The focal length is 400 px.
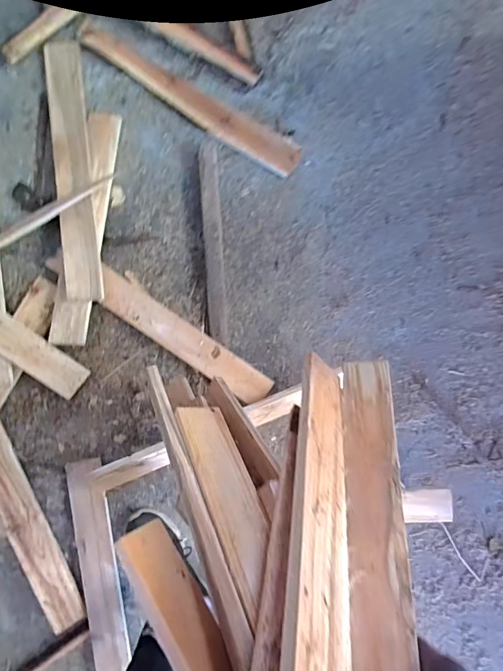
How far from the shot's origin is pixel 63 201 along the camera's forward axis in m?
0.724

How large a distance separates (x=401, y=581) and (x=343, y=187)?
706 mm

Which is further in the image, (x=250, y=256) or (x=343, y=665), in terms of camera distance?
(x=250, y=256)

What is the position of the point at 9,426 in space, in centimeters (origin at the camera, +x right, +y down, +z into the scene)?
(-46.1, 17.3, 75.6)

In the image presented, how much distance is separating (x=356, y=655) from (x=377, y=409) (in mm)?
262

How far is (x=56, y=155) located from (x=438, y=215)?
2.514 ft

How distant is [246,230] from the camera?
80.0cm

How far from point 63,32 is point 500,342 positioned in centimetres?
107.1

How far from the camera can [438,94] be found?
2.713 feet

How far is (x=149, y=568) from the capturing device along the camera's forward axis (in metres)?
0.378

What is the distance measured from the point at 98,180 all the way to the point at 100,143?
73 mm

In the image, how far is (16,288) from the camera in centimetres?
75.9

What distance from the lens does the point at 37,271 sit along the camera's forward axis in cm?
75.8

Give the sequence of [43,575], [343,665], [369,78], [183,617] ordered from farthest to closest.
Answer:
[369,78] → [43,575] → [183,617] → [343,665]

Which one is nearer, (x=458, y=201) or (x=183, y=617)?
(x=183, y=617)

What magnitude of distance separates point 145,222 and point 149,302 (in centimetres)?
15.8

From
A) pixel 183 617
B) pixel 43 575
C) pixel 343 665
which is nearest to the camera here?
pixel 343 665

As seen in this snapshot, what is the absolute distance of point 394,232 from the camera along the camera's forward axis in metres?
0.832

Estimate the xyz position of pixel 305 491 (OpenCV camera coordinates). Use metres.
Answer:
(0.051, 0.148, 0.374)

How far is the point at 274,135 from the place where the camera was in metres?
0.781

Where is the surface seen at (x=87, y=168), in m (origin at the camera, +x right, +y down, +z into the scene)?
(-0.306, -0.311, 0.738)

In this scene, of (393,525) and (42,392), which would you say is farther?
(42,392)

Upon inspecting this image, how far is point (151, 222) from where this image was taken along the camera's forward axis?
0.778m
